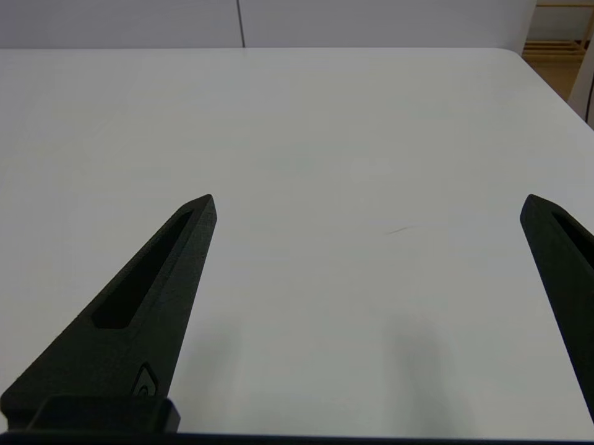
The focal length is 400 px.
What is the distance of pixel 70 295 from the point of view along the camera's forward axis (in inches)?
10.27

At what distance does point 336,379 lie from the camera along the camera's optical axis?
210mm

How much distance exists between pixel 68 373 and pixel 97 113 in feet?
1.436

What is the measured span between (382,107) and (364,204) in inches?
6.79

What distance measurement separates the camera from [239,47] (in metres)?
0.593

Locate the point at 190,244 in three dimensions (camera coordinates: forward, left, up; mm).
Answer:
(112, 29, -6)

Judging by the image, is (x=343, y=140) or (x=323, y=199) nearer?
(x=323, y=199)

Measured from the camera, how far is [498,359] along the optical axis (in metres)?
0.212

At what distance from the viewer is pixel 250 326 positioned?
23.7cm

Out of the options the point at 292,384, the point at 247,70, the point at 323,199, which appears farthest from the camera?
the point at 247,70

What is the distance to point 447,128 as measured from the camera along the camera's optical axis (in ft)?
1.318

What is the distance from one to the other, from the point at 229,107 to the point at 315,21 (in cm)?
21.5

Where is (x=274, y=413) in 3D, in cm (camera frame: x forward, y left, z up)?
(19.9, 1.1, -9.5)

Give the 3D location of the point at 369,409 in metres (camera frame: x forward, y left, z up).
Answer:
(0.197, -0.037, -0.094)

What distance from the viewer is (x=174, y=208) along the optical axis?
0.321 meters

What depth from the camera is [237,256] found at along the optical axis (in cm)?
27.9

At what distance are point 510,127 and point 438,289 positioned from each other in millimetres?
248

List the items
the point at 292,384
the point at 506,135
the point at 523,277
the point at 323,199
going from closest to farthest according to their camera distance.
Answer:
the point at 292,384, the point at 523,277, the point at 323,199, the point at 506,135

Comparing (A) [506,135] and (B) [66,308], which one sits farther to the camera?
(A) [506,135]

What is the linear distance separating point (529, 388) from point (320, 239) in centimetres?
15.6

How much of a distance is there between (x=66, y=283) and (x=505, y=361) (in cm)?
27.1

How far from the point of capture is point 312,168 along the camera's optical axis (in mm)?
355

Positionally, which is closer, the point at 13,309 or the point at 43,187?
the point at 13,309
